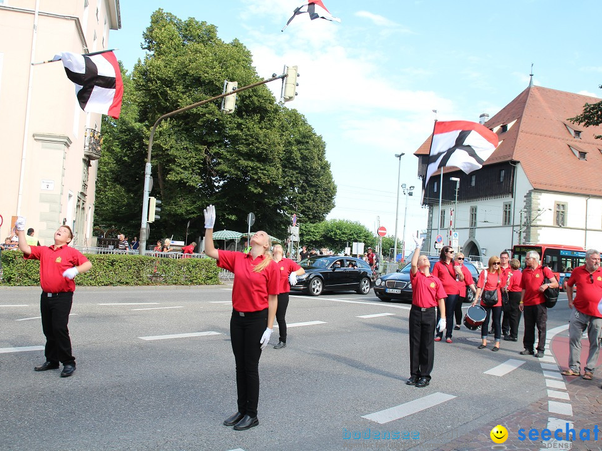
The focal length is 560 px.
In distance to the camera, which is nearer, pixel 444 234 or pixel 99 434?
pixel 99 434

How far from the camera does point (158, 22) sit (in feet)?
123

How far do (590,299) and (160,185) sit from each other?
28.9 meters

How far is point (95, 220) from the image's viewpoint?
52087mm

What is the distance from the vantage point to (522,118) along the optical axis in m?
60.5

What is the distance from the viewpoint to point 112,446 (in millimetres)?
4217

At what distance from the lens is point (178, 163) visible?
101ft

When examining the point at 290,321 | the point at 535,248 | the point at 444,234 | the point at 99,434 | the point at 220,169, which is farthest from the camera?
the point at 444,234

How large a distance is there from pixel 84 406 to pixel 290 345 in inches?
182

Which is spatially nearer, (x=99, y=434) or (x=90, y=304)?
(x=99, y=434)

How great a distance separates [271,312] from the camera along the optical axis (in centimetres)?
518

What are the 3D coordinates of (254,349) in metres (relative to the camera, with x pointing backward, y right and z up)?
(-4.89, -0.41, -1.09)

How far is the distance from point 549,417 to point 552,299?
4.28 metres

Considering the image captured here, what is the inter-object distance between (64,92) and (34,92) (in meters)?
1.12

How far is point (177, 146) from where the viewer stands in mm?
31062

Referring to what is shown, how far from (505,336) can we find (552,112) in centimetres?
5918

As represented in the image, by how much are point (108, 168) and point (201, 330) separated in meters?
37.0

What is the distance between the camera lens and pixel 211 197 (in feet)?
108

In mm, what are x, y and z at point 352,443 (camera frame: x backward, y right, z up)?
(-4702, 437, -1843)

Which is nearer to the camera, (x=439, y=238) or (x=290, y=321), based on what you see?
(x=290, y=321)

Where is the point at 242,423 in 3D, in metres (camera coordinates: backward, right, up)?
(-4.86, -0.51, -1.74)

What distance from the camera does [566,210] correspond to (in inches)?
2218

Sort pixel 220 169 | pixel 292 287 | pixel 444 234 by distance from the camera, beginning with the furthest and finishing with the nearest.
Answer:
pixel 444 234
pixel 220 169
pixel 292 287
